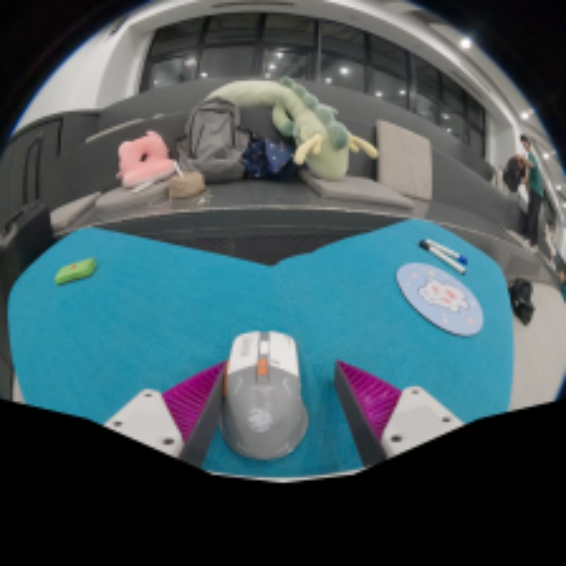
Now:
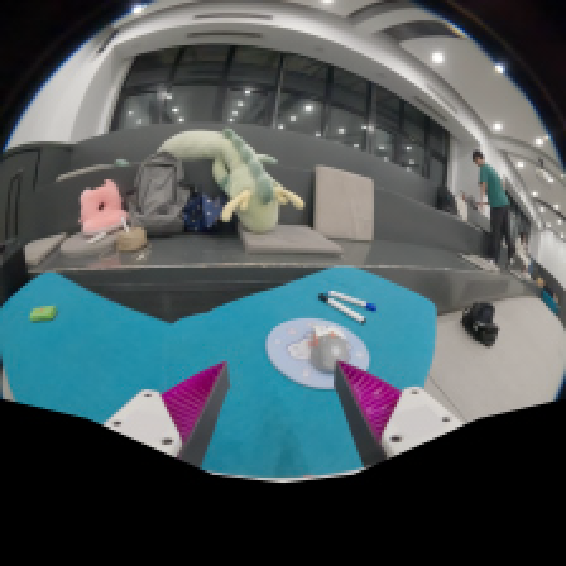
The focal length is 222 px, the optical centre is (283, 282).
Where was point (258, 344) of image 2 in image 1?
[389, 286]
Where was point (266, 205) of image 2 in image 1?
[338, 152]
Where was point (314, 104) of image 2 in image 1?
[355, 66]
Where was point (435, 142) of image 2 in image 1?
[474, 115]
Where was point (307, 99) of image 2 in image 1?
[347, 61]
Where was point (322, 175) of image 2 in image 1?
[383, 130]
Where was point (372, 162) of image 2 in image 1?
[423, 125]
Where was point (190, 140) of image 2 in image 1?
[243, 88]
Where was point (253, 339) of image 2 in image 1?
[382, 282]
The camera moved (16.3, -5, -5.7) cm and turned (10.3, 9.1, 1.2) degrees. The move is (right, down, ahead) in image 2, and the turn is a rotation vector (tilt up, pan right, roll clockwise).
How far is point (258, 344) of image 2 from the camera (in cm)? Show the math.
In image 1: (389, 286)
Lens distortion: too large to triangulate
Depth by eye ≈ 39.7 cm
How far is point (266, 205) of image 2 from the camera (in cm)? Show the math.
In image 1: (338, 152)
Lens distortion: too large to triangulate
Depth by eye ≈ 96.7 cm
